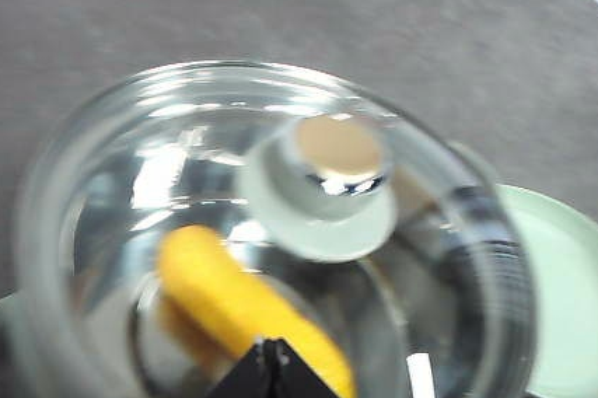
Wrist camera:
Project the fingertip-to-corn vector onto the approach axis: how long is it? I need it in centimetres.
=> 16.3 cm along the approach axis.
Does the corn appear on the left or right relative to the tool tip?
=> The corn? left.
